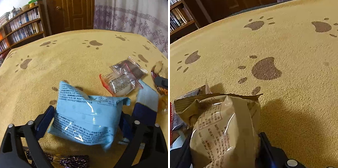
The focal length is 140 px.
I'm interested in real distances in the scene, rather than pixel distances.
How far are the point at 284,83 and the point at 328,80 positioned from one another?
5.3 centimetres

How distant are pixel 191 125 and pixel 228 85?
9.5 centimetres

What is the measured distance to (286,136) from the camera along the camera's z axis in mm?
119

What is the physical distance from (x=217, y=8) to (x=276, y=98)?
61.18 inches

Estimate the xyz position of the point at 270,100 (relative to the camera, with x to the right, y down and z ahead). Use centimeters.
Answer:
(1.8, 1.8, 14.9)

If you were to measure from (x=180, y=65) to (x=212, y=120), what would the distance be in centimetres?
22.0

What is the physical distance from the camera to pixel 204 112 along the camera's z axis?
9.4 cm

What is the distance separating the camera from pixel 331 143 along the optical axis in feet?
0.334

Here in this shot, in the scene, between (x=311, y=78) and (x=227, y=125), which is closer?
(x=227, y=125)

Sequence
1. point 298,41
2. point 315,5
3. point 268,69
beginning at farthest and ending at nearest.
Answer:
point 315,5
point 298,41
point 268,69

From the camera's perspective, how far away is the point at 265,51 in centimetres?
20.7

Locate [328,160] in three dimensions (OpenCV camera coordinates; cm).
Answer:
(6.6, 6.0, 9.3)

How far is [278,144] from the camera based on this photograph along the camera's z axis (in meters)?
0.116

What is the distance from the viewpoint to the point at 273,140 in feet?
0.393

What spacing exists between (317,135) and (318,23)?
0.204 m

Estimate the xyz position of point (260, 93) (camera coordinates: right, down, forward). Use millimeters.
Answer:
(7, 10, 159)

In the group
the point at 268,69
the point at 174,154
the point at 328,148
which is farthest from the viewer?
the point at 268,69

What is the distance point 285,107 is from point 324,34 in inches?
5.82

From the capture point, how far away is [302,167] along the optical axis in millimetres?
70

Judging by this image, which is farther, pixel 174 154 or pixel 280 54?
pixel 280 54

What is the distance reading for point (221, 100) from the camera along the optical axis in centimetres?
9.9

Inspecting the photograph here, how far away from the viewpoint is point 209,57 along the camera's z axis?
0.243 metres
